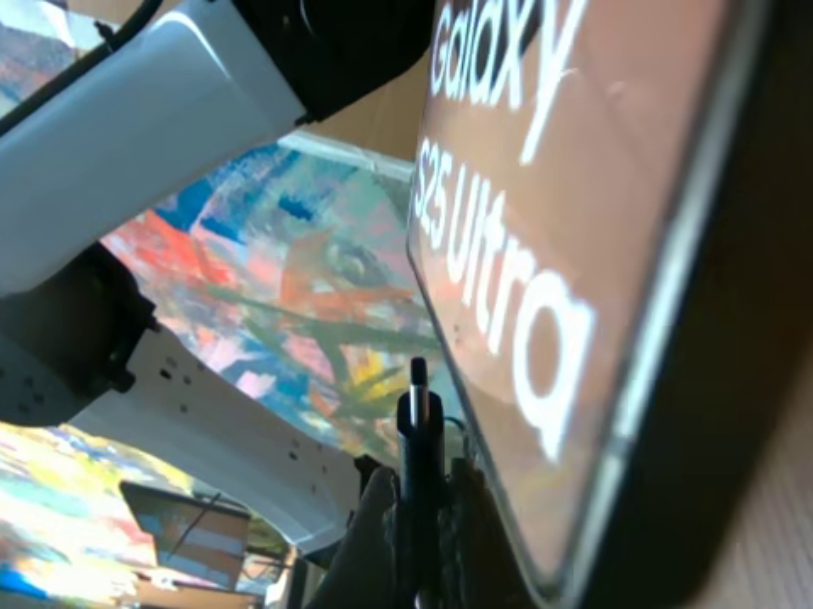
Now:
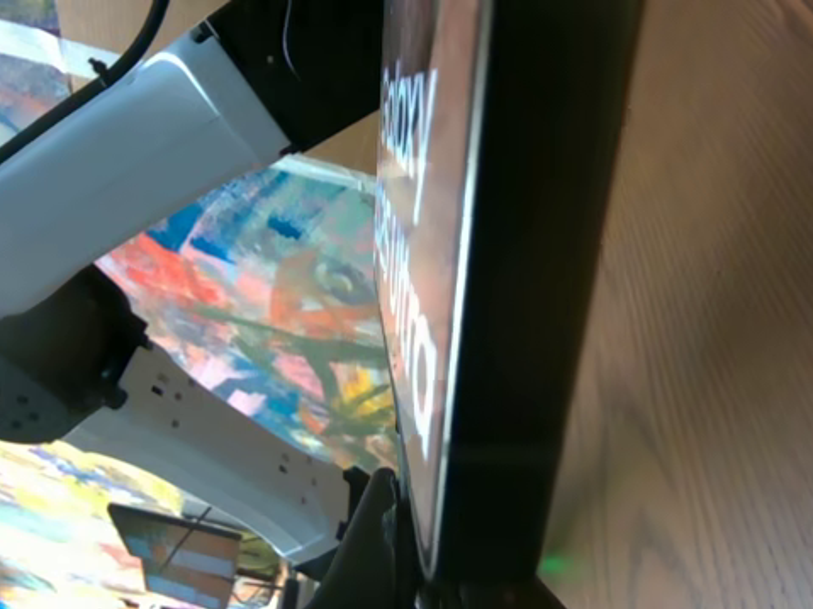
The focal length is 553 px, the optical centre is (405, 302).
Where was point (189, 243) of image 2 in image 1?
[199, 223]
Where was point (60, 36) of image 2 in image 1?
[67, 9]
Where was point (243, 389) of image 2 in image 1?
[253, 370]
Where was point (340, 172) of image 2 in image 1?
[352, 151]
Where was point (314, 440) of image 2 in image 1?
[324, 422]
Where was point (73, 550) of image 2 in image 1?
[87, 525]
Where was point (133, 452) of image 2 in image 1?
[139, 439]
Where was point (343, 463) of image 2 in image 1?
[353, 449]
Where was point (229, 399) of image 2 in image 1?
[239, 382]
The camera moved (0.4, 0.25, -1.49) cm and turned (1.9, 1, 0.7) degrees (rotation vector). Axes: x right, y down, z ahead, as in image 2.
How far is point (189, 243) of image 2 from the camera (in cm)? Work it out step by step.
Same point in image 1: (199, 223)
Lens distortion: small
With the camera's turn undone = (199, 223) rotated by (-1.9, -1, -0.7) degrees = (188, 244)
Shift in x = 188 - 189 = -1 px, too small to triangulate
Depth by eye ≈ 98.4 cm
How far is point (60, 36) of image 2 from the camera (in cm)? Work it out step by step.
Same point in image 1: (67, 9)
Lens distortion: small
With the camera's turn undone = (67, 9) rotated by (-1.9, -1, -0.7) degrees = (56, 33)
Shift in x = 56 - 60 = -4 px, too small to triangulate
Depth by eye ≈ 73.8 cm
